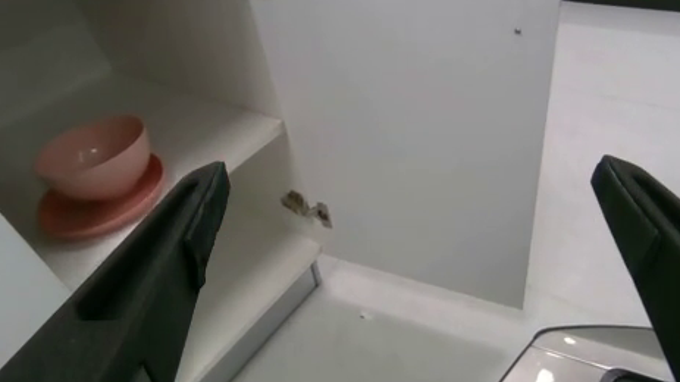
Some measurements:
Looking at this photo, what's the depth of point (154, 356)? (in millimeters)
Maybe 87 mm.

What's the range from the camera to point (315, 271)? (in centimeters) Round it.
Roughly 99 cm.

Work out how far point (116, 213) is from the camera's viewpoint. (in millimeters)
It's roughly 637 mm from the lens.

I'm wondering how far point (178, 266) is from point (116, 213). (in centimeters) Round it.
It's about 59 cm.

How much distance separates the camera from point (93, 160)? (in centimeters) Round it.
It's 70 cm away.

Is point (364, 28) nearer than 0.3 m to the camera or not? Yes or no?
No

